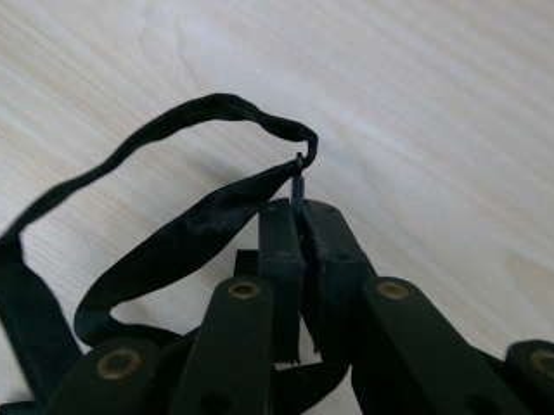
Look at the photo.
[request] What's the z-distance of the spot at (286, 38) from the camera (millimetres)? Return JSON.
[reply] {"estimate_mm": 147}
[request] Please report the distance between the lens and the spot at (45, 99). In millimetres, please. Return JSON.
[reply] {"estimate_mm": 135}
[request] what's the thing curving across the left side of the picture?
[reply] it's a strip of soft fabric, like a strap or ribbon.
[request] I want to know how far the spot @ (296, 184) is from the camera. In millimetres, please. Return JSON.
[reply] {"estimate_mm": 114}
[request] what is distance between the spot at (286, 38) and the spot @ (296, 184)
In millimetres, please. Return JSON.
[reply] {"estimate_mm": 67}
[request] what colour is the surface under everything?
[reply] it's a pale beige, light wood colour.
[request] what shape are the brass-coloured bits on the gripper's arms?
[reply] round, like little rings
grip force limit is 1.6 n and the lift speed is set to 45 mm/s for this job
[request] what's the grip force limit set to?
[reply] the grip force limit is 1.6 n.
